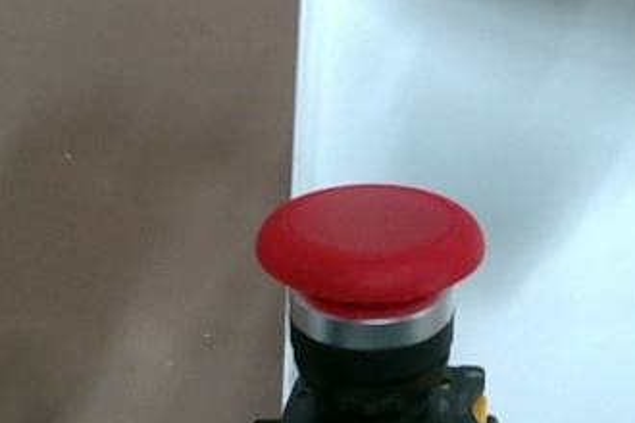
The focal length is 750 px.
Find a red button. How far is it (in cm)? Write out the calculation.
Pixel: (362, 248)
Opposite edges: (258, 251), (483, 251)
Size in the image = 483 - 258 = 225 px
True size ≈ 3.9 cm
Distance = focal length × true size / size in the image = 750 × 3.9 / 225 = 13.0 cm
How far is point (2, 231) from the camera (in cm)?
34.5
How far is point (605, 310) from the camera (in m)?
0.25
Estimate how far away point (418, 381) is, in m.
0.13
